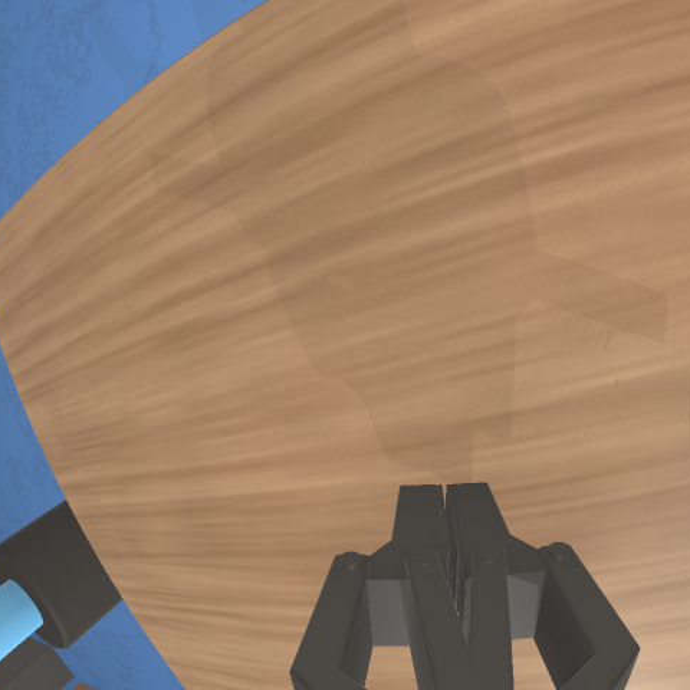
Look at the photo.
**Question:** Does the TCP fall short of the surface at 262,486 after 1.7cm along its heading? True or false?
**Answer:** True

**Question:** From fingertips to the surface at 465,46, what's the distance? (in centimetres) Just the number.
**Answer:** 12.2

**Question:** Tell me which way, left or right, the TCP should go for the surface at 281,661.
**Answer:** left

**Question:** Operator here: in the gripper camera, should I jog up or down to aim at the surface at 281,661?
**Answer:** down

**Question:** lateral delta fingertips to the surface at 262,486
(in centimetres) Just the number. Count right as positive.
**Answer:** -6.1

